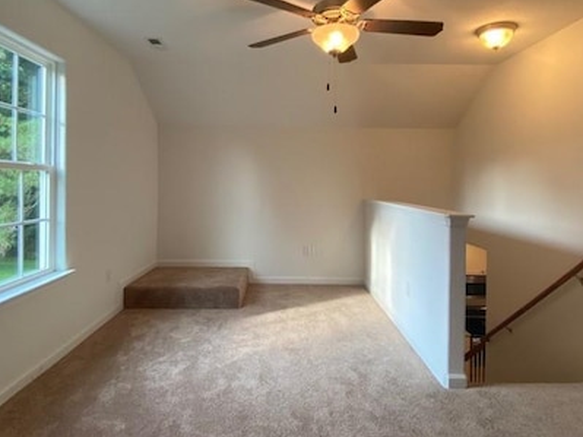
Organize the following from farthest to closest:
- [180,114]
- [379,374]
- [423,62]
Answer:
[180,114], [423,62], [379,374]

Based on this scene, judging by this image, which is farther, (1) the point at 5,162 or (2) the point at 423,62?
(2) the point at 423,62

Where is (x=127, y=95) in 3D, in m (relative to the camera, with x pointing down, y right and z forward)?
(-1.26, -1.67, 3.90)

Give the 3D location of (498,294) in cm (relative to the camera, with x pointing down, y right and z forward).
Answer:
(69, 195, 391)

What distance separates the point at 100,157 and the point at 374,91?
294 centimetres

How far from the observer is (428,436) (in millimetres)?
2155

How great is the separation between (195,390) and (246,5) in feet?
8.23

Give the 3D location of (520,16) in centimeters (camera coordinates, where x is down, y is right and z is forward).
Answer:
(-149, 167, 284)

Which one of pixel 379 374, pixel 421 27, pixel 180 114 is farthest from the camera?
pixel 180 114

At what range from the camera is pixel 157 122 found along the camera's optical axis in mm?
4845

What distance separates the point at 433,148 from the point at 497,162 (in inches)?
46.1

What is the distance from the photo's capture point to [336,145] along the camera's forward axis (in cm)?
510

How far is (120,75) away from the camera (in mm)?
3699

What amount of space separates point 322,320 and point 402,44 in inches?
103

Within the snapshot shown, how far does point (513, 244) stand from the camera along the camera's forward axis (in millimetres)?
3746

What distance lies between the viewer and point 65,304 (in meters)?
2.96

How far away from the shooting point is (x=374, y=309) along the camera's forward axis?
4.27m

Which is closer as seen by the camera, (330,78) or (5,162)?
(5,162)

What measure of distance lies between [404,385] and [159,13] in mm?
3035

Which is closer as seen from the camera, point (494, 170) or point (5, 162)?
point (5, 162)

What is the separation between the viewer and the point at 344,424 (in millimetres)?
2243

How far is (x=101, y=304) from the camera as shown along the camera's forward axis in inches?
141

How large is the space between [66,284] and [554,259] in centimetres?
372
